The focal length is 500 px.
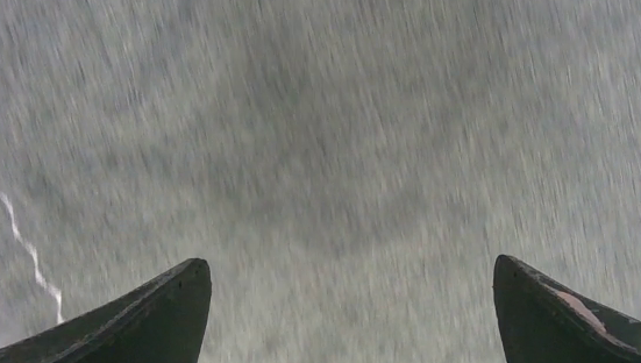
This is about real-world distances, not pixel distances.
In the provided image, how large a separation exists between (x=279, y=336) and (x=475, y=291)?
0.336ft

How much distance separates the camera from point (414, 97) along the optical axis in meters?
0.23

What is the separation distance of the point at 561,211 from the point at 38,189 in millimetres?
247

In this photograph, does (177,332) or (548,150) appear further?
(548,150)

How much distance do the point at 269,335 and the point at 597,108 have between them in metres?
0.20

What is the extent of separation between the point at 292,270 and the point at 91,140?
0.10 meters

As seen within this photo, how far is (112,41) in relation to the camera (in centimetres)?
21.7

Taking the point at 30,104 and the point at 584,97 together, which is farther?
the point at 584,97

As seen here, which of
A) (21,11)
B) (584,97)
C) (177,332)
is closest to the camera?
(177,332)

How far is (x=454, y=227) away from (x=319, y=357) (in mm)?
94

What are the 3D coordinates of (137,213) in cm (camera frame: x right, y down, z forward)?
(-8.1, 1.5, 22.9)

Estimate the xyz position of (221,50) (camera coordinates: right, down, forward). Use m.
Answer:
(-0.042, -0.056, 0.222)

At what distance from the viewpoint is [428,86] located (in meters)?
0.23

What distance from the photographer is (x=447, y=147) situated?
240 millimetres

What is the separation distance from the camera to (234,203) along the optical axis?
0.765 ft

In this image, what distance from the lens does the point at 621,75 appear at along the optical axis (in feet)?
0.80

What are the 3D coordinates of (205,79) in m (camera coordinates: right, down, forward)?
(-0.049, -0.044, 0.223)

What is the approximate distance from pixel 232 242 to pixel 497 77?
14.8 cm

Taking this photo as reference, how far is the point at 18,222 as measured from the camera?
0.23 meters

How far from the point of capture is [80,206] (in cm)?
22.6

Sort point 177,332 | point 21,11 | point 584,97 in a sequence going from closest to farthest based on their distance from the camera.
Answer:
point 177,332, point 21,11, point 584,97

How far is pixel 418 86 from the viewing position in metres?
0.23

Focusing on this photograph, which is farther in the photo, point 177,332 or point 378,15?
point 378,15
